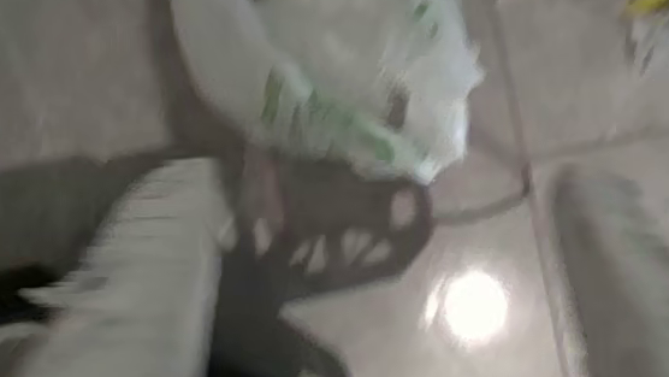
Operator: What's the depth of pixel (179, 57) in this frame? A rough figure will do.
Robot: It's roughly 727 millimeters from the lens.
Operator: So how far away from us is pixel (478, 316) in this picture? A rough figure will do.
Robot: Approximately 735 millimeters.
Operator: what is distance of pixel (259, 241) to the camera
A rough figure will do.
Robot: Approximately 739 millimeters.
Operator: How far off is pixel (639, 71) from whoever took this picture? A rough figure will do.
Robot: About 705 millimeters from the camera.
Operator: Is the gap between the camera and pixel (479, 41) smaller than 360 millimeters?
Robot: No.
